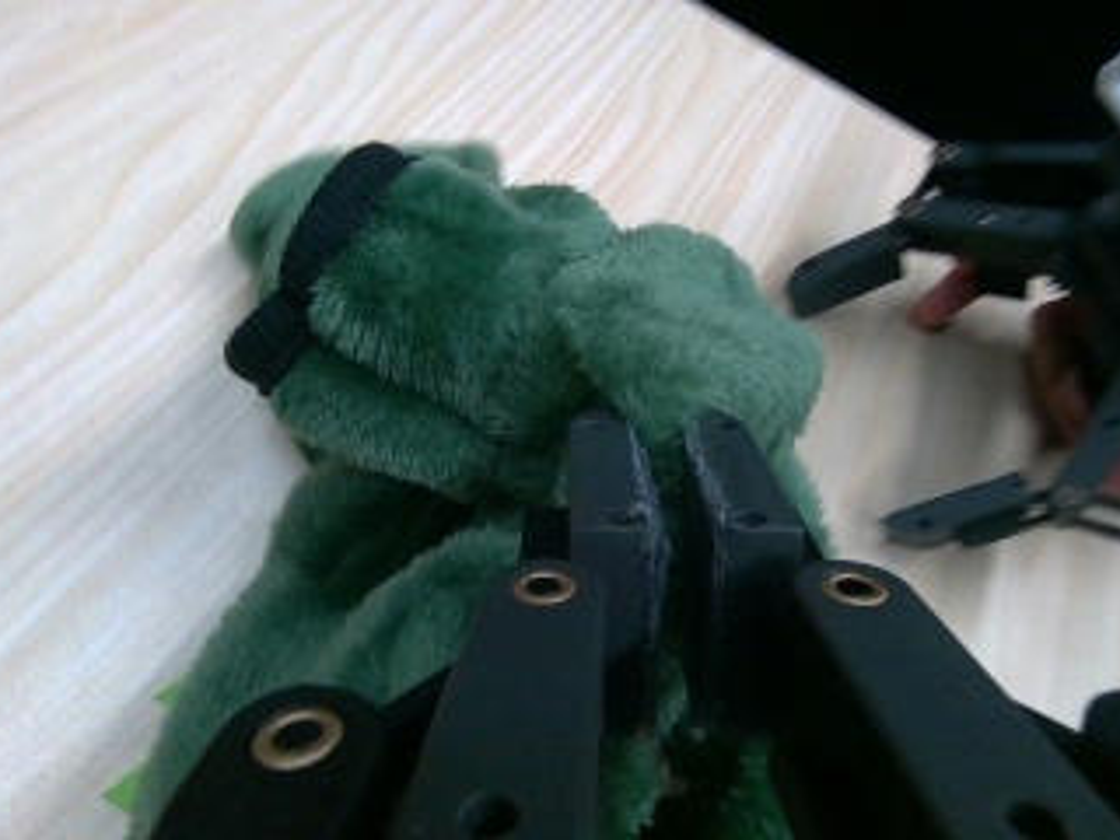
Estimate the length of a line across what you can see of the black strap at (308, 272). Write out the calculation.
Physical span: about 5.6 cm
Endpoints: (248, 378), (383, 145)
Apparent span = sqrt((383 - 248)^2 + (378 - 145)^2) = 269 px
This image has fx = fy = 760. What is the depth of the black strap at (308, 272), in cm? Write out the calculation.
Distance from the camera = focal length * physical span / apparent span = 760 * 5.6 / 269 = 15.8 cm
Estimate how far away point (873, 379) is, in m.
0.269
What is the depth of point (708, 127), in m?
0.318
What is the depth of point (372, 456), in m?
0.153
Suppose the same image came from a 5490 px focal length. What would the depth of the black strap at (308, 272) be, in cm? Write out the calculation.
Distance from the camera = focal length * physical span / apparent span = 5490 * 5.6 / 269 = 114.3 cm
